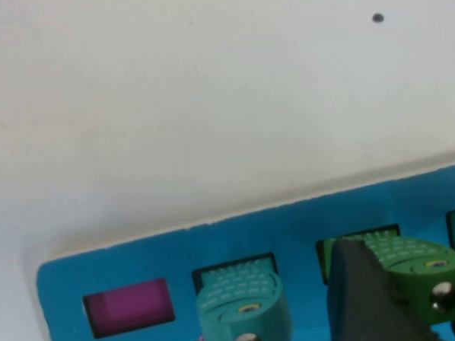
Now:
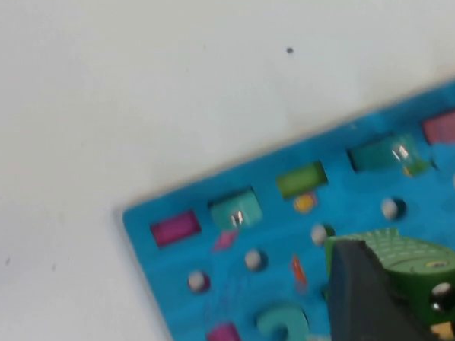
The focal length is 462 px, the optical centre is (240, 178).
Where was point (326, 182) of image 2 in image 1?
hidden
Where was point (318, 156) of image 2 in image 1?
[397, 217]
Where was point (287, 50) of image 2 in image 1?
[370, 21]
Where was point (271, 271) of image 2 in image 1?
out of view
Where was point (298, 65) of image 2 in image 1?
[384, 50]
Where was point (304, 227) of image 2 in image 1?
hidden
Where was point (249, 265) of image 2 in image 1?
out of view
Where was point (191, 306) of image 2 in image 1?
out of view
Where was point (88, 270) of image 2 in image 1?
out of view
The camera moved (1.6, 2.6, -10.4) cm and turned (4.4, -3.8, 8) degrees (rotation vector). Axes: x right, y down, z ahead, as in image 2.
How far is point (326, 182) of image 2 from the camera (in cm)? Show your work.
Same point in image 1: hidden, so can't triangulate
Depth by eye: about 23.7 cm
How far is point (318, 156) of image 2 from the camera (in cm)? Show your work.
Same point in image 1: (397, 217)
Lens distortion: small
Without the rotation = (397, 217) rotated by (-4.4, 3.8, -8) degrees = (440, 229)
Shift in x = 440 - 318 = 122 px
Pixels from centre = 440 - 240 = 200 px
Depth = (focal length * move right - pixels from centre * move ahead) / shift = (462 * 1.6 - 200 * (-10.4)) / 122 = (739.2 - (-2080)) / 122 = 2819.2 / 122 = 23.1 cm
